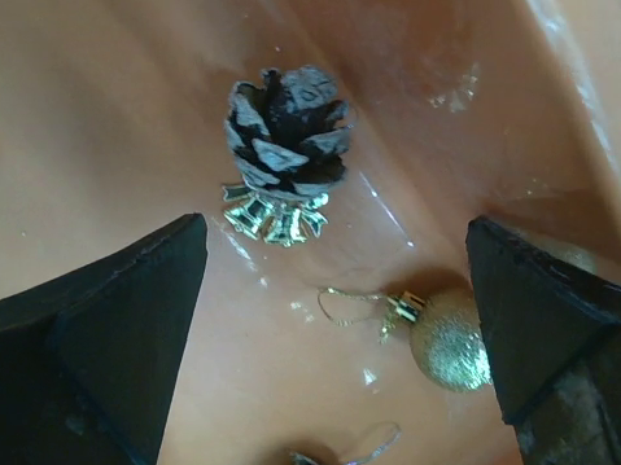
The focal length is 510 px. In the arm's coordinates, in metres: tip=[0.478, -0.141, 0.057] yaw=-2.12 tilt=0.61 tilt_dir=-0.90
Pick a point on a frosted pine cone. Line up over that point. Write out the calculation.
Frosted pine cone: pixel (287, 140)
Spot straight below the gripper: (310, 182)
Offset right in the image ~ -0.012 m
Offset up in the image ~ 0.023 m
Image right, in the arm's axes = (cos(yaw), sin(yaw)) = (cos(-2.12), sin(-2.12)) = (-0.522, -0.853)
Image up, in the arm's axes = (-sin(yaw), cos(yaw)) = (0.853, -0.522)
Move = offset right * image right + offset up * image up = -0.012 * (-0.522, -0.853) + 0.023 * (0.853, -0.522) = (0.026, -0.002) m
Goal = tip + move = (0.478, -0.141) + (0.026, -0.002) = (0.504, -0.143) m
Distance to move = sqrt(0.026**2 + (-0.002)**2) = 0.026 m
Already lined up (within 0.02 m)? 0.026 >= 0.02, so no
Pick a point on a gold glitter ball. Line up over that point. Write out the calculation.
Gold glitter ball: pixel (453, 338)
Spot straight below the gripper: (310, 182)
Offset right in the image ~ 0.048 m
Offset up in the image ~ -0.055 m
Image right, in the arm's axes = (cos(yaw), sin(yaw)) = (cos(-2.12), sin(-2.12)) = (-0.522, -0.853)
Image up, in the arm's axes = (-sin(yaw), cos(yaw)) = (0.853, -0.522)
Move = offset right * image right + offset up * image up = 0.048 * (-0.522, -0.853) + (-0.055) * (0.853, -0.522) = (-0.072, -0.012) m
Goal = tip + move = (0.478, -0.141) + (-0.072, -0.012) = (0.406, -0.153) m
Distance to move = sqrt((-0.072)**2 + (-0.012)**2) = 0.073 m
Already lined up (within 0.02 m)? 0.073 >= 0.02, so no
